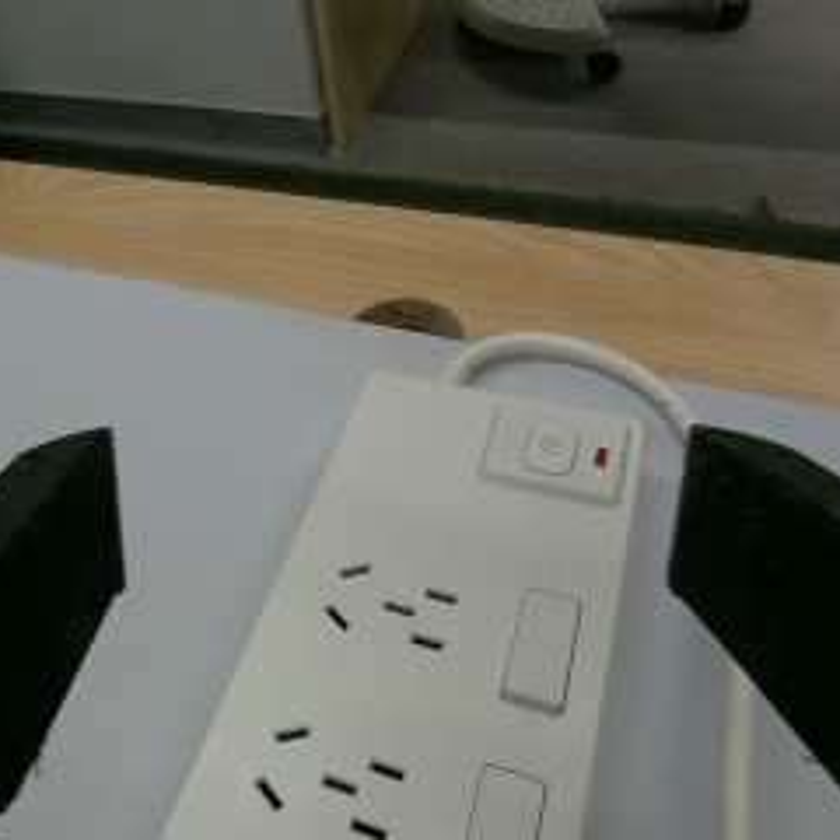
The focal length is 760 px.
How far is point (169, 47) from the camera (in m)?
1.436
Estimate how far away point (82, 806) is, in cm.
19.4
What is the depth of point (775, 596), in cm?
8.5
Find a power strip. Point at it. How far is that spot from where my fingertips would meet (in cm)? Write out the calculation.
Where the fingertips would meet: at (391, 463), depth ≈ 11.2 cm
Power strip: at (407, 722), depth ≈ 17.3 cm
Forward = object depth − fingertip depth = 17.3 − 11.2 = 6.1 cm
Right of the fingertips ≈ 0.9 cm
Down from the fingertips ≈ 6.3 cm
Straight-line distance = √(forward² + right² + down²) = √(6.1² + 0.9² + 6.3²) = 8.8 cm
